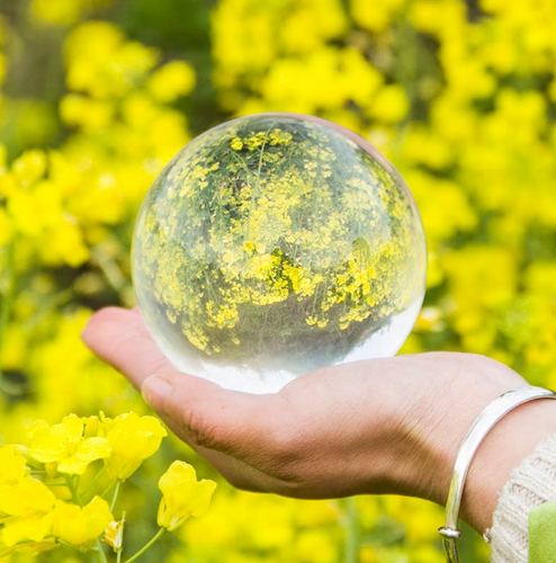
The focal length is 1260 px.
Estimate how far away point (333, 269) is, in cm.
43.4
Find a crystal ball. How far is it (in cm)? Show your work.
Position in the image: (277, 253)
Edges: (135, 278), (421, 226)
Apparent size = √((421 - 135)² + (278 - 226)²) = 291 px
True size ≈ 10.1 cm
Depth = focal length × true size / apparent size = 1260 × 10.1 / 291 = 43.7 cm
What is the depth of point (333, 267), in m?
0.434
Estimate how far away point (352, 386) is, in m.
0.438
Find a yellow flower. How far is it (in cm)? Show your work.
Position in the image: (66, 445)
Edges: (29, 437), (109, 453)
Apparent size = √((109 - 29)² + (453 - 437)²) = 82 px
True size ≈ 2.2 cm
Depth = focal length × true size / apparent size = 1260 × 2.2 / 82 = 33.8 cm
